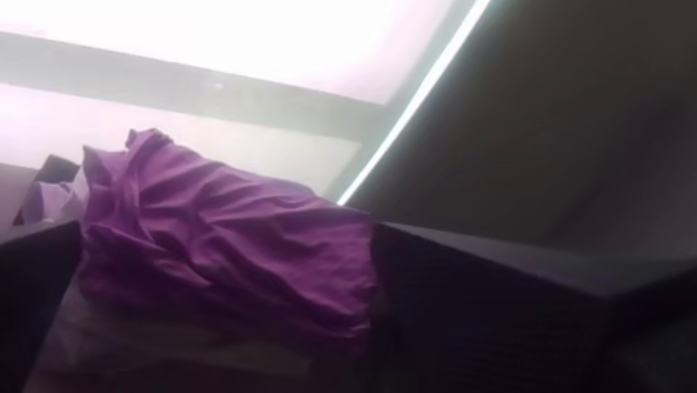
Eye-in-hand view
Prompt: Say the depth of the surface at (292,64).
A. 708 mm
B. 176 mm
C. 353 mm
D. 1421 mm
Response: A.

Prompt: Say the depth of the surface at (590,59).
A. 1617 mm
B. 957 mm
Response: B.

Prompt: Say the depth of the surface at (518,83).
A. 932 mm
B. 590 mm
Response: A.

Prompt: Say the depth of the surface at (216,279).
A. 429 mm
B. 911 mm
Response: A.

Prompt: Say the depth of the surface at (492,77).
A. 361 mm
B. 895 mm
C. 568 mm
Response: B.

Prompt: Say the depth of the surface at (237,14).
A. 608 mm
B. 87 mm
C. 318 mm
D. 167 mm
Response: A.

